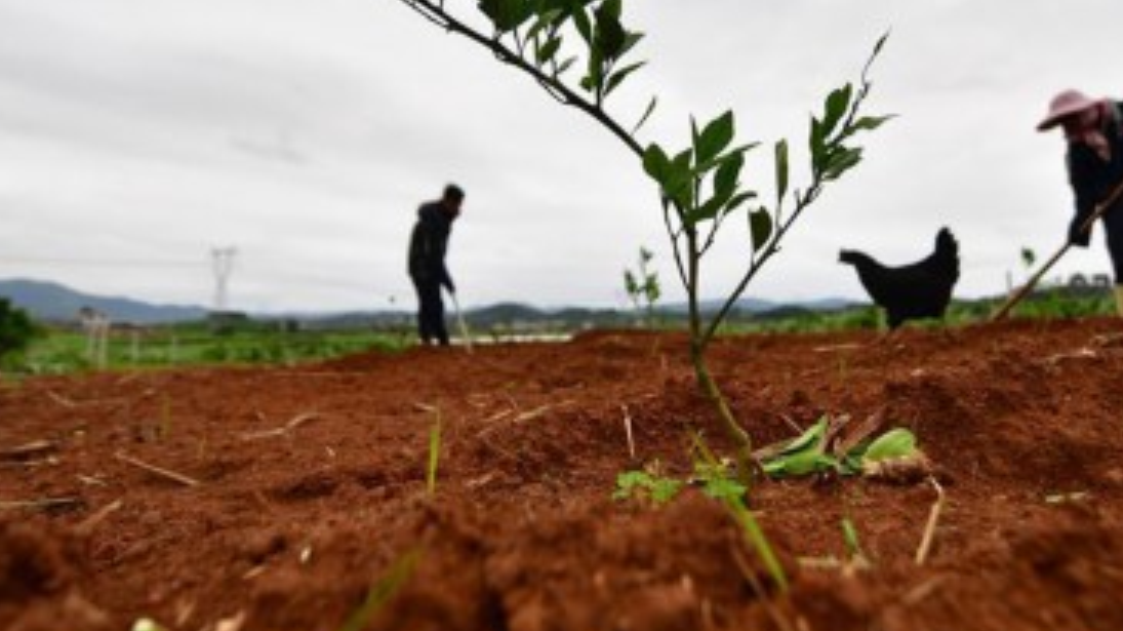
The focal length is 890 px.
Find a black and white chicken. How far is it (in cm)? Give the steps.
Pixel: (912, 281)
Endpoints: (863, 284), (958, 275)
Size in the image = sqrt((958 - 863)^2 + (284 - 275)^2) = 95 px
Physical size ≈ 33.5 cm
Distance = focal length * physical size / size in the image = 890 * 33.5 / 95 = 313.8 cm
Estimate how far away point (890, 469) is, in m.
2.217
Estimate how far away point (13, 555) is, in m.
1.605
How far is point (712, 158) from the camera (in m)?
1.907
